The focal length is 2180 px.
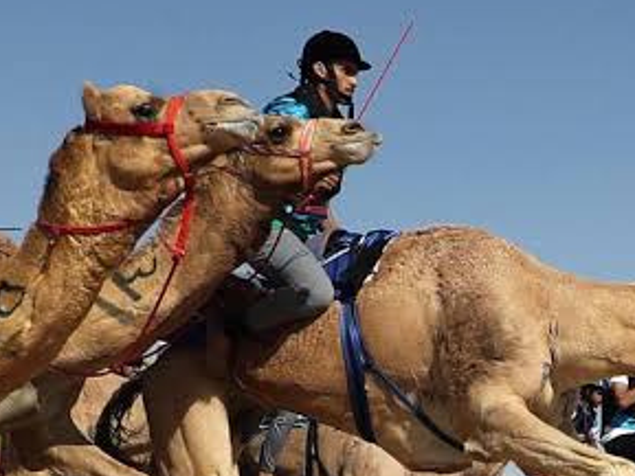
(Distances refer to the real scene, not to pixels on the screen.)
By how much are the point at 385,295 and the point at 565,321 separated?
3.14 feet

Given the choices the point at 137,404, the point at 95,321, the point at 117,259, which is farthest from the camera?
the point at 137,404

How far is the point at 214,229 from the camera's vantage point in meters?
10.3

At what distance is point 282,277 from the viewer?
440 inches

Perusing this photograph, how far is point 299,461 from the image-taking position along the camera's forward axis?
1620cm

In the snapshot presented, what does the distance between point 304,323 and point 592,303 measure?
1500 mm

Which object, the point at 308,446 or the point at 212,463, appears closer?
the point at 212,463

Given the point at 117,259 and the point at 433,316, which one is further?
the point at 433,316

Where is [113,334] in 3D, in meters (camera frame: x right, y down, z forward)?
(-0.96, 0.45, 10.20)

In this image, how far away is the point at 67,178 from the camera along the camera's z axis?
8683 millimetres

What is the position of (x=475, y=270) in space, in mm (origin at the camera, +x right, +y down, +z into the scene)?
(818, 171, 11256)

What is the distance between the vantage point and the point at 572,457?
10.4 meters

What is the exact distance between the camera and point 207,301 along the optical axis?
1117cm

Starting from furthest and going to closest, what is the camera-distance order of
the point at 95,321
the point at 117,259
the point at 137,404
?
the point at 137,404, the point at 95,321, the point at 117,259

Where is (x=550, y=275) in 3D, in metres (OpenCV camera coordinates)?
(1.23, 0.20, 11.46)

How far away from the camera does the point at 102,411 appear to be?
1442 centimetres

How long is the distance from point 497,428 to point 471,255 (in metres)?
1.09

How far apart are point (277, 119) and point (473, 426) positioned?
1.94 meters

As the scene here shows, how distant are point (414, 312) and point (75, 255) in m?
3.14

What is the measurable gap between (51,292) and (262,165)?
189cm

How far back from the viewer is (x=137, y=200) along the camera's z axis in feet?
28.4

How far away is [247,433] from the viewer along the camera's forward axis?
502 inches
